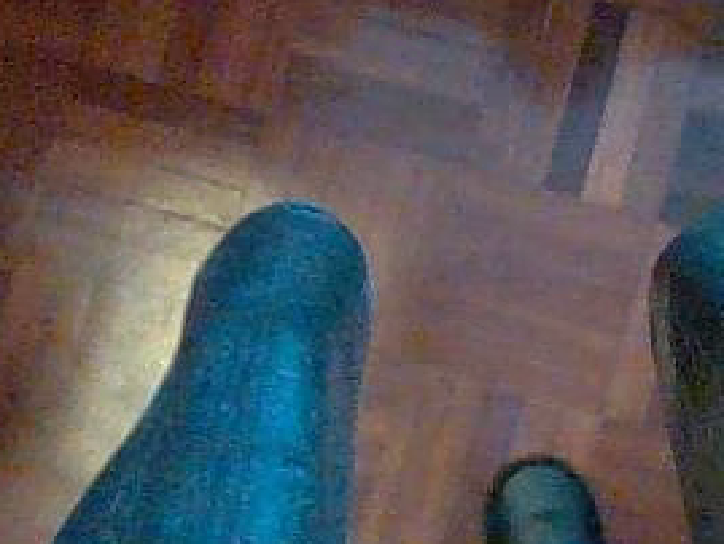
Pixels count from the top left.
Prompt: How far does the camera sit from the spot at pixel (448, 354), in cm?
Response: 66.9cm

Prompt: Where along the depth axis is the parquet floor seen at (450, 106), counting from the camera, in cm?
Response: 67.3cm

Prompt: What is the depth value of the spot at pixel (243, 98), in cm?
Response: 67.8cm

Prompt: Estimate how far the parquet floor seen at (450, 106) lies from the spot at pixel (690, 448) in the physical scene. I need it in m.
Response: 0.592m

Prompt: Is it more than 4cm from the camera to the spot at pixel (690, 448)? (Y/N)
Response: Y

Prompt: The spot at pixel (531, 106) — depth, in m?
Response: 0.671m

